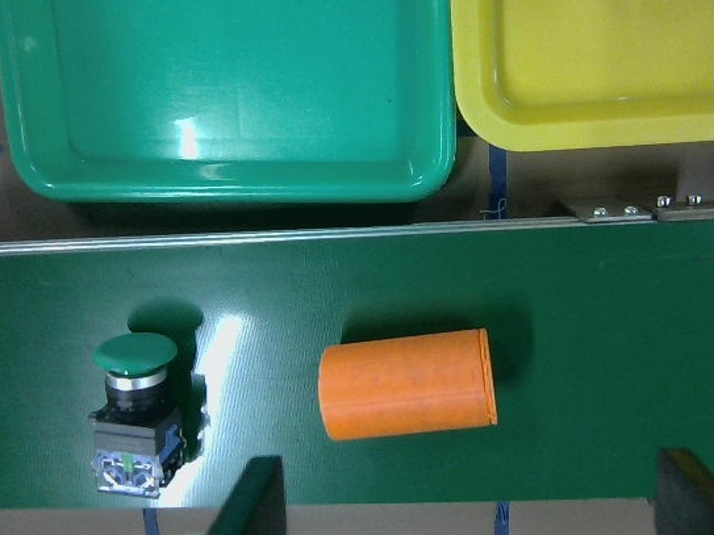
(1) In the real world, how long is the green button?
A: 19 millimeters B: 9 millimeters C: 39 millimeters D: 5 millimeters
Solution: C
